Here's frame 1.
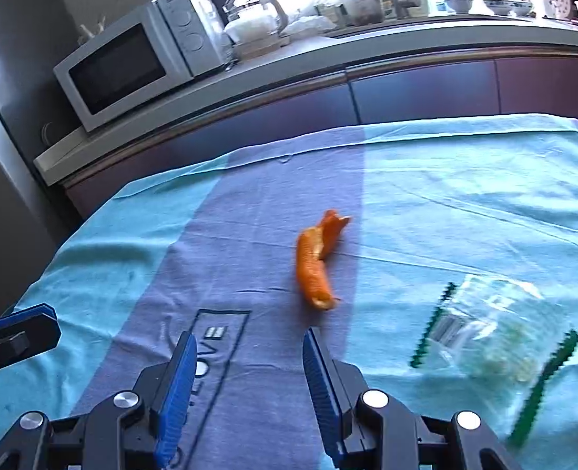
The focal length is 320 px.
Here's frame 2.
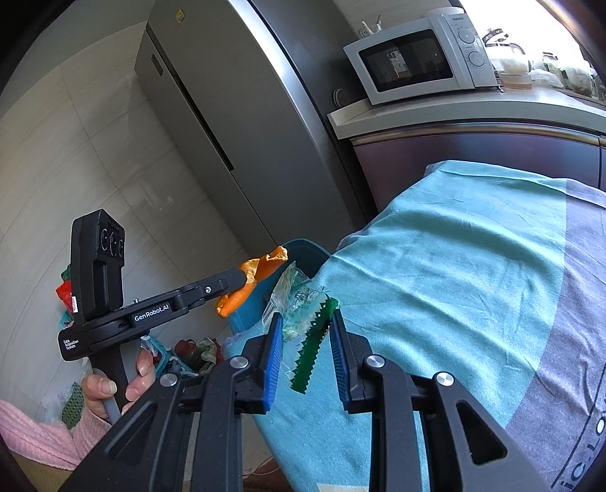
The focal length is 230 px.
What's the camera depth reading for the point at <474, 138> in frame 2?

366 millimetres

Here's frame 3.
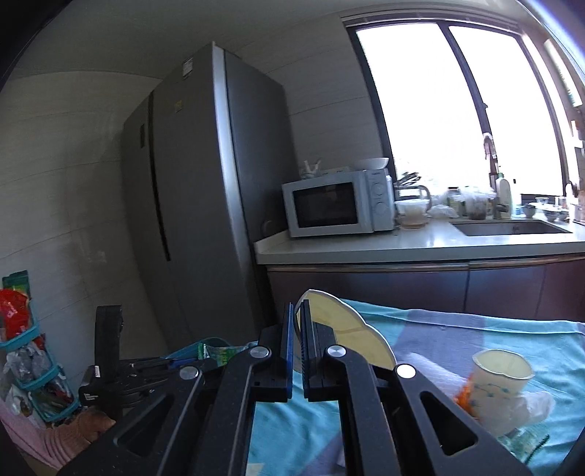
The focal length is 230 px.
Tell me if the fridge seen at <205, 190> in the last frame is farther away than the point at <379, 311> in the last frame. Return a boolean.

true

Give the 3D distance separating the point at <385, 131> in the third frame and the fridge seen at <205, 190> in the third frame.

1029 millimetres

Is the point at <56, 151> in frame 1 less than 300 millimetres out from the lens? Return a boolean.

false

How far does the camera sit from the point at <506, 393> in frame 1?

104 millimetres

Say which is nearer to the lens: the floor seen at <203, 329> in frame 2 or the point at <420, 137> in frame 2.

the point at <420, 137> in frame 2

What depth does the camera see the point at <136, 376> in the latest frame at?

158 millimetres

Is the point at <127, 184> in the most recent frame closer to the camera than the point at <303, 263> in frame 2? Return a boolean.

false

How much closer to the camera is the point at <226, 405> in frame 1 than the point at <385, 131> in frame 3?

942 millimetres

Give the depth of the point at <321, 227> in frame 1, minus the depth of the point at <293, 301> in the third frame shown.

-656 millimetres

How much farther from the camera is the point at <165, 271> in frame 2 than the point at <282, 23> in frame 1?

331 millimetres

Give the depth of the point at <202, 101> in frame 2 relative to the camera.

690 millimetres

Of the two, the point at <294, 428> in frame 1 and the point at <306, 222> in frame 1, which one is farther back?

the point at <306, 222> in frame 1

